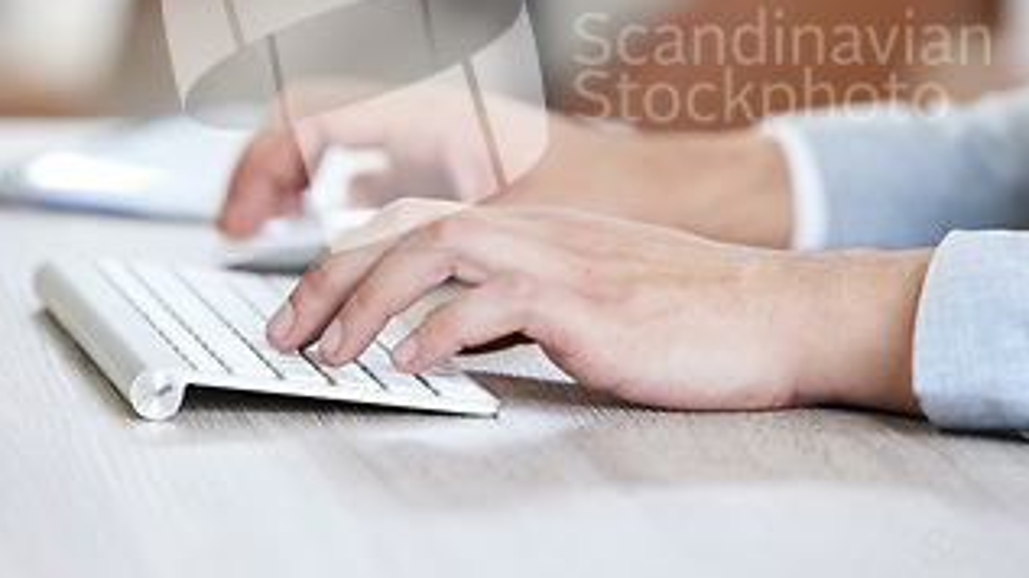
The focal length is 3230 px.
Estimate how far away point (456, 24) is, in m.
1.151
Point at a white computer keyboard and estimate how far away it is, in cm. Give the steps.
Position in the image: (222, 339)
Edges: (40, 297), (498, 407)
Apparent size = sqrt((498 - 40)^2 + (407 - 297)^2) = 471 px
Real size: about 14.8 cm
Depth = focal length * real size / apparent size = 3230 * 14.8 / 471 = 101.5 cm
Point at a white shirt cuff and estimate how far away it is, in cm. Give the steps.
Position in the image: (803, 183)
Edges: (783, 118), (819, 248)
Apparent size = sqrt((819 - 783)^2 + (248 - 118)^2) = 135 px
Real size: about 5.1 cm
Depth = focal length * real size / apparent size = 3230 * 5.1 / 135 = 122.0 cm
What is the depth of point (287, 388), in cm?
95.9
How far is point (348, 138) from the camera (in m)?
1.136
